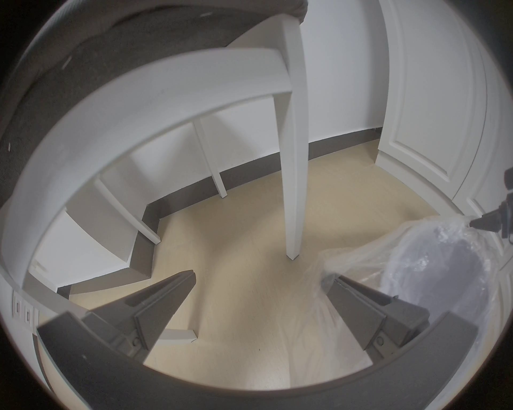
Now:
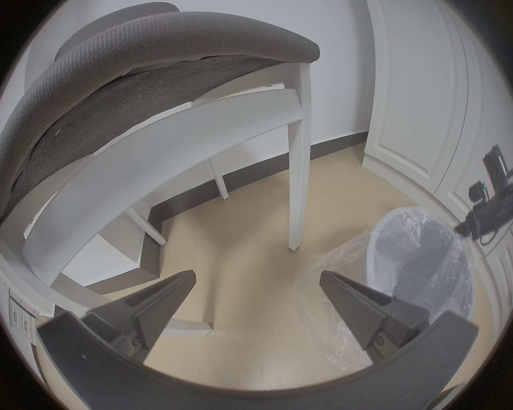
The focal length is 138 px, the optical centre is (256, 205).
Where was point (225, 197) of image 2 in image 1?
[223, 195]
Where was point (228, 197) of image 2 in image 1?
[227, 195]
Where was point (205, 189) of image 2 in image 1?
[206, 185]
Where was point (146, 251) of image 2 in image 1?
[138, 251]
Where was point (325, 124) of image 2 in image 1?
[334, 118]
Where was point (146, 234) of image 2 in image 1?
[139, 232]
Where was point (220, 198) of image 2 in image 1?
[218, 197]
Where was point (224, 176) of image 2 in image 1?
[221, 173]
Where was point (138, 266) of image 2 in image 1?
[128, 265]
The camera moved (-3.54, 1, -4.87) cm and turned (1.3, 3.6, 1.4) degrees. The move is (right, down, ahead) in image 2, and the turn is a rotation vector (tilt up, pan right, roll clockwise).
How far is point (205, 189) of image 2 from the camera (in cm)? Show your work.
In image 1: (206, 185)
Lens distortion: small
Corrected for the turn = (206, 185) rotated by (-1.3, -3.6, -1.4) degrees = (196, 189)
Shift in x = 196 − 205 = -9 px, too small to triangulate
Depth by eye ≈ 57.6 cm
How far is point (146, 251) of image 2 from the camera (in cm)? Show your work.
In image 1: (138, 251)
Lens distortion: too large to triangulate
Depth by eye ≈ 37.3 cm
